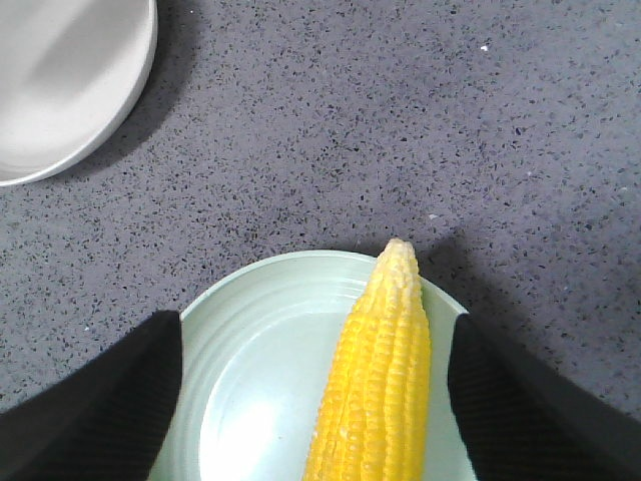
The green plate at (250, 342) has a depth from the camera of 10.4 inches.
The distance from the camera to the spot at (226, 329) comes out to 10.3 inches.
Seen from the camera, of the spot at (14, 120) and the spot at (332, 354) the further one is the spot at (14, 120).
Ranking the spot at (203, 76) and the spot at (617, 291) by depth, the farther comes out as the spot at (203, 76).
In camera coordinates, the spot at (200, 352) has a depth of 10.3 inches.
The depth of the spot at (171, 354) is 4.3 inches.
